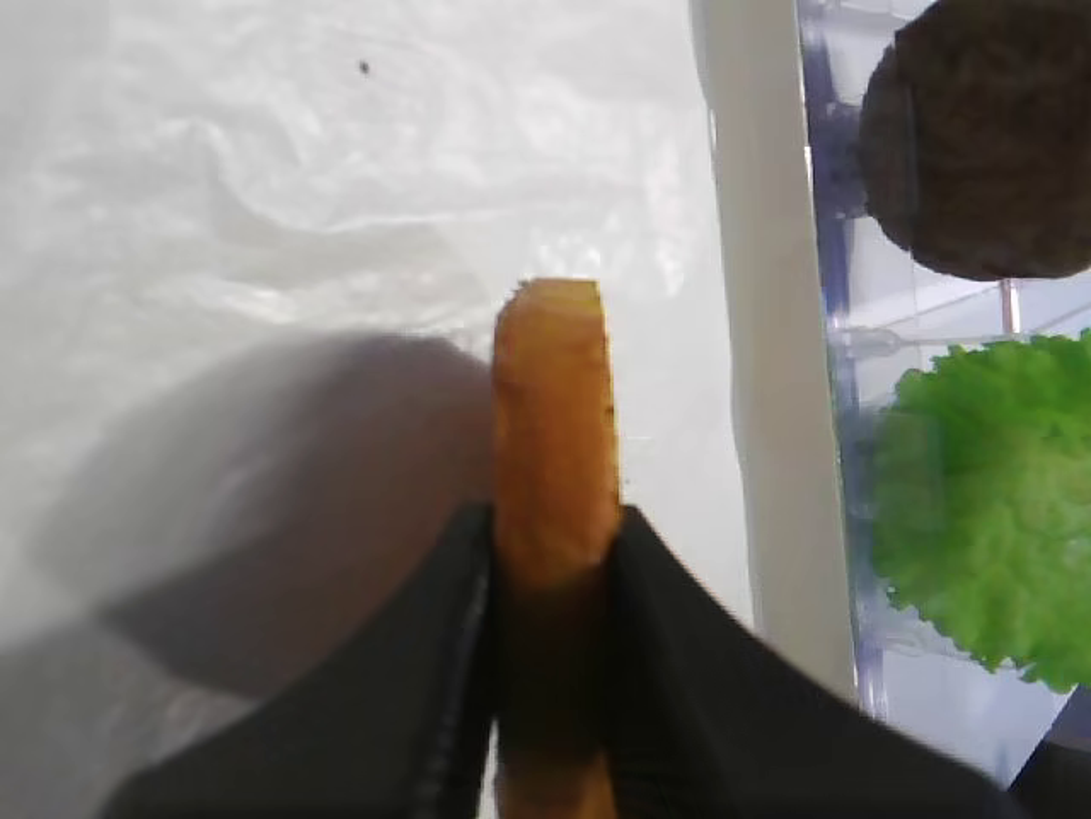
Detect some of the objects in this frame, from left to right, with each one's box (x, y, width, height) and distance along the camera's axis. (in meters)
- clear plastic container: [798, 0, 293, 717], 0.310 m
- green lettuce: [873, 333, 218, 358], 0.274 m

